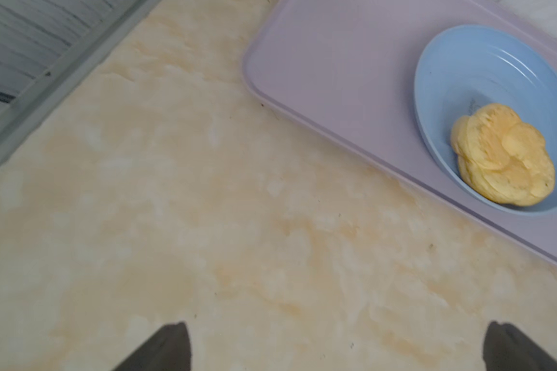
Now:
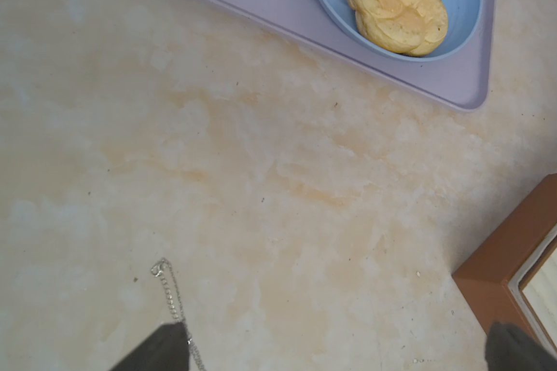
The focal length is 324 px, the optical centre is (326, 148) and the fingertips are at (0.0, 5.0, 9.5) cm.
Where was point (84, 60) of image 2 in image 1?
[213, 182]
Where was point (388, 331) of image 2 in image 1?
out of view
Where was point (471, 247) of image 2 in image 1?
out of view
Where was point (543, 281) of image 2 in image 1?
out of view
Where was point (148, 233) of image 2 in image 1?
[241, 368]
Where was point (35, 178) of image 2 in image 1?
[153, 294]
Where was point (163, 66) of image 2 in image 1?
[277, 193]
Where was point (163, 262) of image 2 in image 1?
out of view
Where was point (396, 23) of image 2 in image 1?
[503, 176]
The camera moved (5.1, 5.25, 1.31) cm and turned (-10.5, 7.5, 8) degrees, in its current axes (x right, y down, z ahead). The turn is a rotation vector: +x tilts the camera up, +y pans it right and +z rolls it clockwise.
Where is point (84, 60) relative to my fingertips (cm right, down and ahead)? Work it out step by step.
Match in image 1: (213, 182)
Lens distortion: small
With the camera's turn undone = (213, 182) rotated by (10.5, -7.5, -8) degrees = (166, 142)
Shift in x = 166 − 84 = 82 px
Pixels from centre = 166 − 326 = -160 px
Depth = (focal length × move right − pixels from centre × move ahead) ÷ shift = (324 × 5.1 − (-160) × 1.31) ÷ 82 = (1652.4 − (-209.6)) ÷ 82 = 1862 ÷ 82 = 22.7 cm
Right of the camera ≈ -17.0 cm
Down from the camera ≈ -5.8 cm
Offset = (right, down, depth) − fingertips = (-17.0, -5.8, 22.7) − (0.0, 5.0, 9.5) = (-17.0, -10.8, 13.2) cm
Between the fingers? no
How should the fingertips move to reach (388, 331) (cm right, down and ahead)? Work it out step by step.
Match in image 1: out of view, so can't triangulate
Depth by eye ≈ 26.2 cm
Right of the camera ≈ 4.9 cm
Down from the camera ≈ 13.8 cm
Offset = (right, down, depth) − fingertips = (4.9, 13.8, 26.2) − (0.0, 5.0, 9.5) = (4.9, 8.8, 16.7) cm
Between the fingers? no
